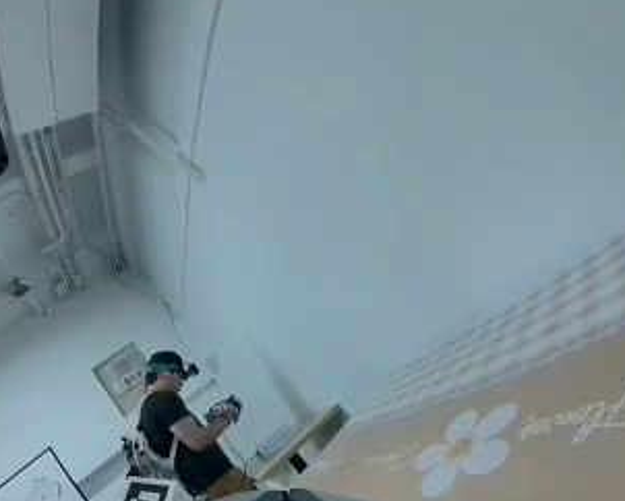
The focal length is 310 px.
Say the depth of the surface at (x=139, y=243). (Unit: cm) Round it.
Depth: 256 centimeters.
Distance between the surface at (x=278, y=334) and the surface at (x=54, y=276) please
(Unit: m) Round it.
My estimate is 2.23 meters.
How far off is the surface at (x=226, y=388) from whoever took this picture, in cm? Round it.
Around 253 centimeters.
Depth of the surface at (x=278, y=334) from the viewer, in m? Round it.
Approximately 1.67 meters.
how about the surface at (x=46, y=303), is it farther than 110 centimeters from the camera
yep
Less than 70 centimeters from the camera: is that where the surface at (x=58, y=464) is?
nope
